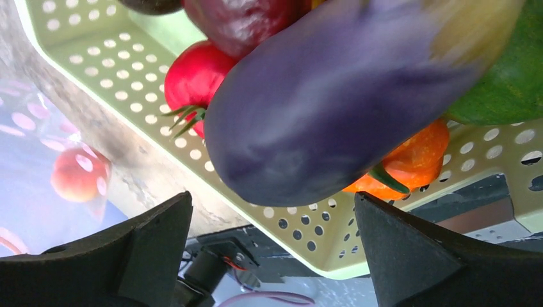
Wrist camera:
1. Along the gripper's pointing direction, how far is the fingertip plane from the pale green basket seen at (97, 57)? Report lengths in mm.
about 132 mm
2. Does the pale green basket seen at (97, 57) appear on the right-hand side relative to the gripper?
nope
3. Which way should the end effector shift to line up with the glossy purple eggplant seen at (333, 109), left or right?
right
